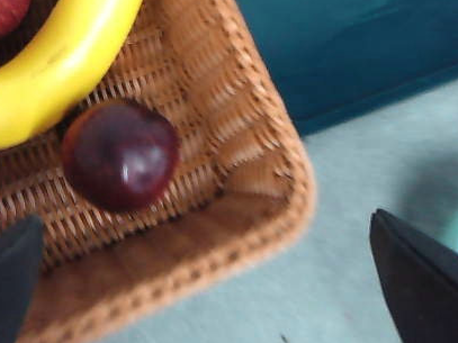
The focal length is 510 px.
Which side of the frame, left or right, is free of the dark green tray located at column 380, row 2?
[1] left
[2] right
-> 1
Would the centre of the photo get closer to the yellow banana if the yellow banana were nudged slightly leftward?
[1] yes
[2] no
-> 2
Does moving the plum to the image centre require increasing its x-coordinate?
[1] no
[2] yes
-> 2
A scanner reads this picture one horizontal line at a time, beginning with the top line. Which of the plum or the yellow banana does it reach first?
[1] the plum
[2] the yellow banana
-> 2
